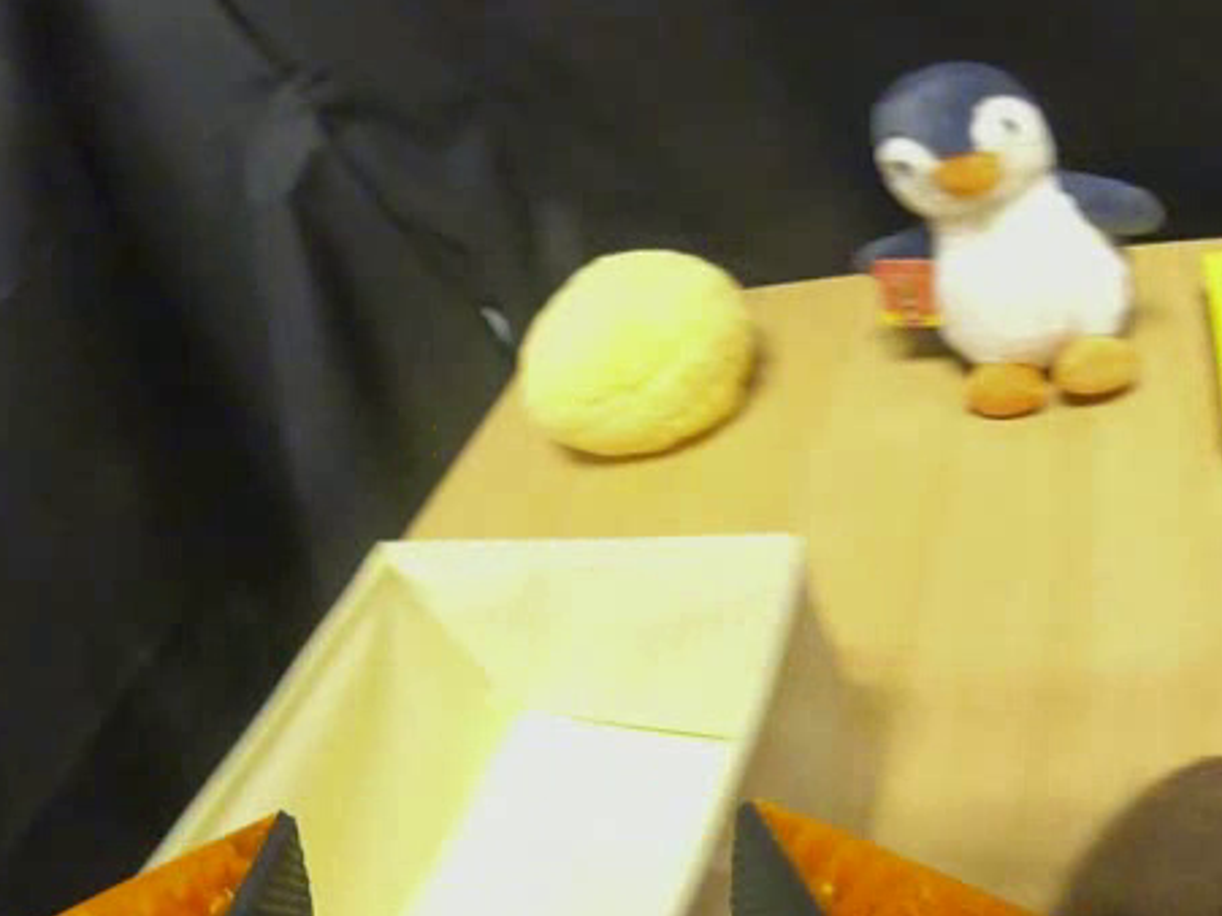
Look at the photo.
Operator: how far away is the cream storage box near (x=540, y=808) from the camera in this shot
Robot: 40.7 centimetres
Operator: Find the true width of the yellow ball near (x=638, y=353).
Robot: 16.3 centimetres
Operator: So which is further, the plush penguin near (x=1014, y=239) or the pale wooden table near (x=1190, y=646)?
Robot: The plush penguin
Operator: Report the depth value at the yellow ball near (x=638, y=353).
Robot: 55.9 centimetres
